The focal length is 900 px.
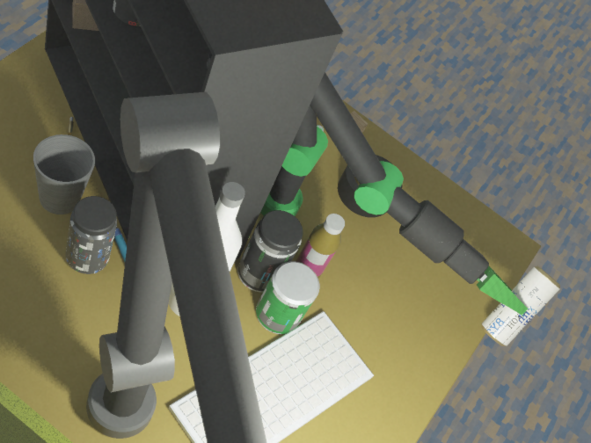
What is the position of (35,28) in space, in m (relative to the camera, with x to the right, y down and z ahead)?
(-0.793, -0.589, 2.734)

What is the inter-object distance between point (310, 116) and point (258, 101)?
26.6 centimetres

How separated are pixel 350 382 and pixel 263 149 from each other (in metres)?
0.413

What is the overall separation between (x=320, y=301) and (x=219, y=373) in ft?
2.130

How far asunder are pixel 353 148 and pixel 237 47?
1.315 feet

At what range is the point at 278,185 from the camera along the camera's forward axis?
1.479 meters

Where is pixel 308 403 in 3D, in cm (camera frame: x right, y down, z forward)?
(1.9, 27.3, 135.2)

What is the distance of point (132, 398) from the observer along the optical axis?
46.65 inches

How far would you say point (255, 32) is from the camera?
100.8 centimetres

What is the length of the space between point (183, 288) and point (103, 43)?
2.416 feet

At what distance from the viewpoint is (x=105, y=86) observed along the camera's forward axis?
1408mm

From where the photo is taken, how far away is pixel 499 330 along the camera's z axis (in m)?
1.432

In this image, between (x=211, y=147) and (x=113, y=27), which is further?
(x=113, y=27)

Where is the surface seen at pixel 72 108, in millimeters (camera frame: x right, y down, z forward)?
(-381, -193, 1530)

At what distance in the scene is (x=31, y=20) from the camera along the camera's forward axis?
9.009 ft

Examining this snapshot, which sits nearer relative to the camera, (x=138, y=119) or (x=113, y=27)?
(x=138, y=119)

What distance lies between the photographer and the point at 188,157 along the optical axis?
85.1 centimetres

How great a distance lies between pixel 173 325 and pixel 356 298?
314 mm

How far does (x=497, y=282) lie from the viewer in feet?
4.551

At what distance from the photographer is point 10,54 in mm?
1562
